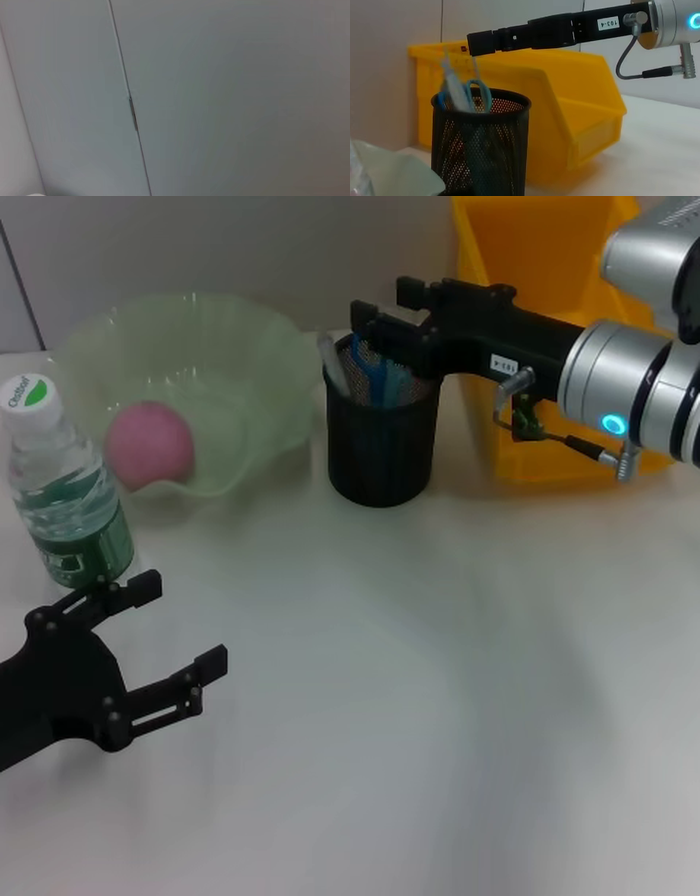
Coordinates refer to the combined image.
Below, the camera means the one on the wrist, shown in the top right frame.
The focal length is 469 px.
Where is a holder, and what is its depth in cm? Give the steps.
Position in the image: (480, 166)
Endpoints: (431, 164), (526, 164)
Size in the image = 526 - 431 = 95 px
Real size ~ 7.7 cm
Distance = focal length * real size / size in the image = 469 * 7.7 / 95 = 38.0 cm
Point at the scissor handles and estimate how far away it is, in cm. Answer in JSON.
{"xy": [465, 93], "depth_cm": 39.8}
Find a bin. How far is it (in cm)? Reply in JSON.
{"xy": [567, 101], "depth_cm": 57.6}
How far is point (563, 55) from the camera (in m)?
0.578
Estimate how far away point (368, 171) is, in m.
0.388
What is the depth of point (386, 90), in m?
0.519
